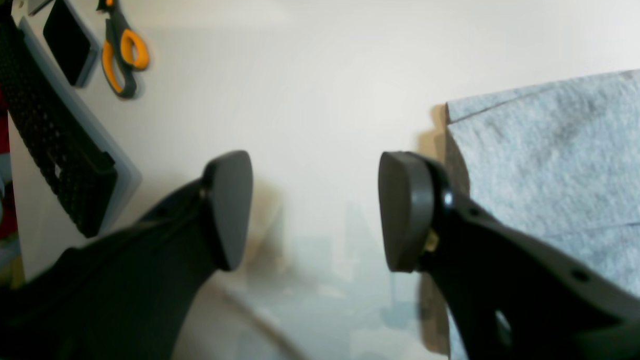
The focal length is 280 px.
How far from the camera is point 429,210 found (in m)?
0.080

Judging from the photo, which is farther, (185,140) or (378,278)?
(185,140)

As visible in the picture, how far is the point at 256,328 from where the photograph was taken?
316 millimetres

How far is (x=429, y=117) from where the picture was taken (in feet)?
0.722

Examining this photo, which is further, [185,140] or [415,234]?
[185,140]

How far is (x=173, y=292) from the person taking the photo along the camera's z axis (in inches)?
2.94

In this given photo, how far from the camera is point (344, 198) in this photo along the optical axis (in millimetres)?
259

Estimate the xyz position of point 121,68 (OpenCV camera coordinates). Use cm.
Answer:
(-25.9, -14.6, 37.2)

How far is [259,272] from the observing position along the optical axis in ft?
1.019

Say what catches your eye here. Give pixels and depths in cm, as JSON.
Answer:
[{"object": "black perforated strip", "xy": [49, 133], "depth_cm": 43.3}]

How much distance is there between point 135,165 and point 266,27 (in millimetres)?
269

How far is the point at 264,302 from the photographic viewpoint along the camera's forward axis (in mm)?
309

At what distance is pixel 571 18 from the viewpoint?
0.579ft

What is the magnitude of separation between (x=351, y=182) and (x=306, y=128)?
0.068 metres

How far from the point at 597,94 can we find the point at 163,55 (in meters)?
0.432

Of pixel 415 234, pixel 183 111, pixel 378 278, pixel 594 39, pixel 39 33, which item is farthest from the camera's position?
pixel 39 33

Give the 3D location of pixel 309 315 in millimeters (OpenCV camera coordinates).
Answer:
(-10, 136, 283)

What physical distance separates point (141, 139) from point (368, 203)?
0.331 metres
